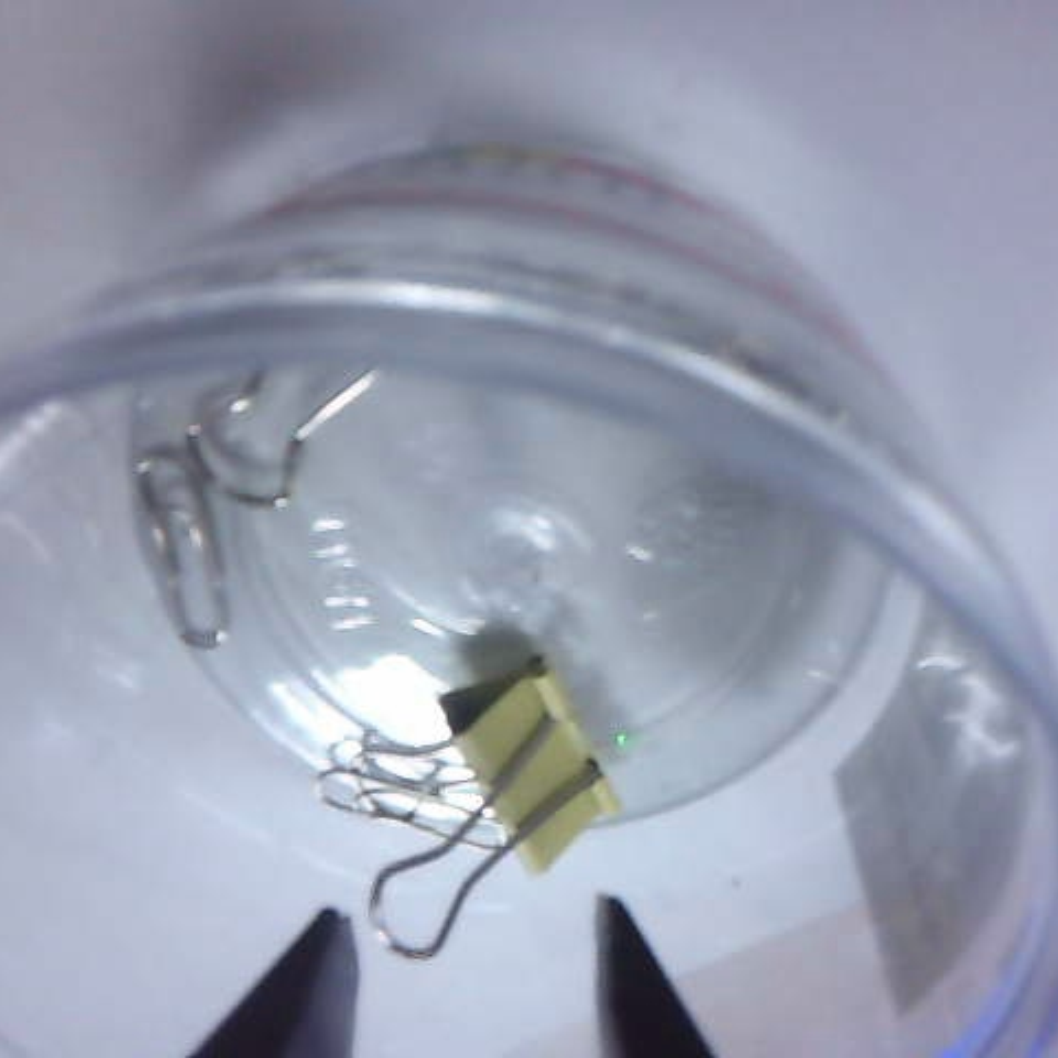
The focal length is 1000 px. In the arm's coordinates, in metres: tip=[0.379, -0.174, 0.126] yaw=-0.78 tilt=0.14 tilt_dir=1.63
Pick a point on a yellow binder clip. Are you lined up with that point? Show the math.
Yellow binder clip: pixel (532, 763)
Going straight down, the gripper lands at: (540, 683)
Gap right in the picture ≈ -0.001 m
Gap up in the picture ≈ -0.012 m
Picture right, in the arm's axes = (cos(yaw), sin(yaw)) = (cos(-0.78), sin(-0.78)) = (0.711, -0.703)
Picture up, in the arm's axes = (-sin(yaw), cos(yaw)) = (0.703, 0.711)
Move = gap right × picture right + gap up × picture up = -0.001 × (0.711, -0.703) + (-0.012) × (0.703, 0.711) = (-0.009, -0.008) m
Goal = tip + move = (0.379, -0.174) + (-0.009, -0.008) = (0.370, -0.182) m
Distance to move = √((-0.009)² + (-0.008)²) = 0.012 m
Lined up (within 0.02 m)? 0.012 < 0.02, so yes
